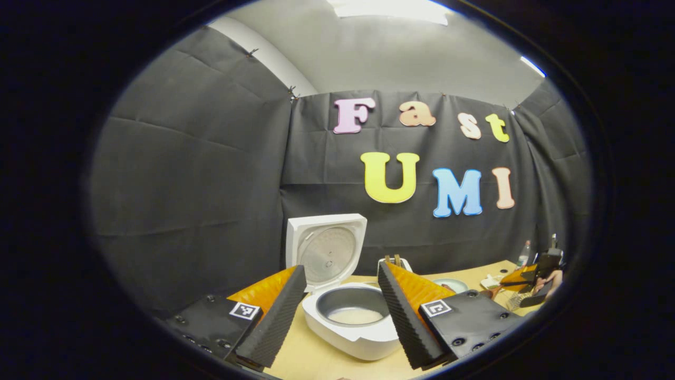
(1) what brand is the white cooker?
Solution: can't tell from the photo
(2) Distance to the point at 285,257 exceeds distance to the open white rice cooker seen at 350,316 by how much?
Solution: 632 millimetres
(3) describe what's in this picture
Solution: A fisheye view of two gripper fingers in front of an open white rice cooker on a wooden table, with colourful letters on a black curtain behind.
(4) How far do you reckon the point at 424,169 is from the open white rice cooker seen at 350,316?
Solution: 935 millimetres
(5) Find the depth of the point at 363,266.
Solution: 938 millimetres
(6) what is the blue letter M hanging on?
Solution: It's on the black curtain at the back.
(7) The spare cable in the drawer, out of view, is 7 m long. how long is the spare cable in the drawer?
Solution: The spare cable is 7 m long.
